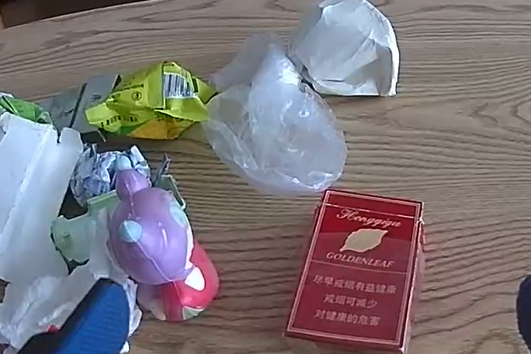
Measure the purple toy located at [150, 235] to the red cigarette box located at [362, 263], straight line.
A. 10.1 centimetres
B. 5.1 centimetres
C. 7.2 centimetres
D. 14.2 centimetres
A. 10.1 centimetres
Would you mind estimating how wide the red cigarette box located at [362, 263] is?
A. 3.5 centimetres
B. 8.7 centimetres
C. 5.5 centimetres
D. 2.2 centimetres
C. 5.5 centimetres
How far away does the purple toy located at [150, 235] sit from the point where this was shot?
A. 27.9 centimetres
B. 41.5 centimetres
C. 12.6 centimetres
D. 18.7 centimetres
D. 18.7 centimetres
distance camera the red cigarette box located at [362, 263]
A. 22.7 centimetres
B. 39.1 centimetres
A. 22.7 centimetres
